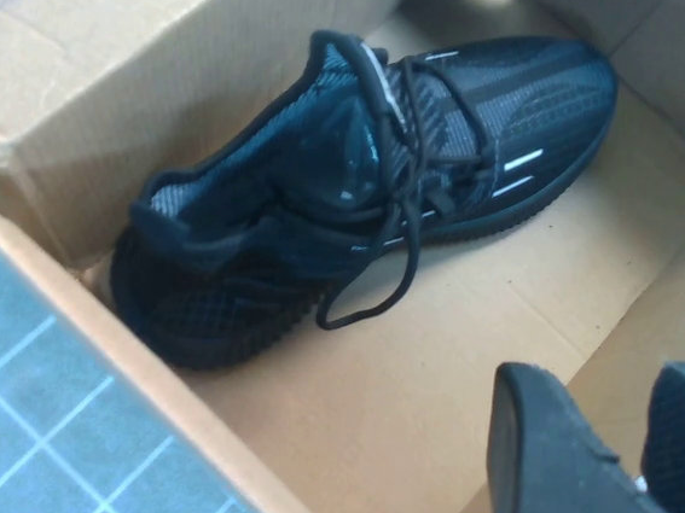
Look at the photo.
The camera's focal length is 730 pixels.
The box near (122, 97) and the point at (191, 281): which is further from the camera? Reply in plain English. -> The point at (191, 281), I'd say.
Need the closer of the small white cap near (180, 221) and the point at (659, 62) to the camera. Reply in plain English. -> I can't see the small white cap here.
